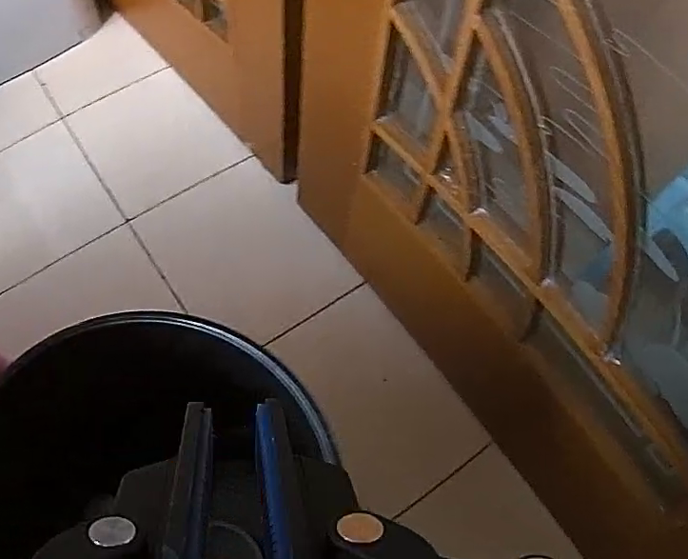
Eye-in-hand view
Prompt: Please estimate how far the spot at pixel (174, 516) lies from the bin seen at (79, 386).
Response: About 28.4 cm

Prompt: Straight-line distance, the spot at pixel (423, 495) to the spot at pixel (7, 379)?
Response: About 56.5 cm

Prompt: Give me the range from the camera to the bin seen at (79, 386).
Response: About 32.6 cm

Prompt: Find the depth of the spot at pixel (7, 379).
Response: About 28.6 cm

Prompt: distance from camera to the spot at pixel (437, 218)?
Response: About 63.6 cm

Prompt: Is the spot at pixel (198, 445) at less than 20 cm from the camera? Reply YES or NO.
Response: YES

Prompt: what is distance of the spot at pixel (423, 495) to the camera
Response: About 71.4 cm

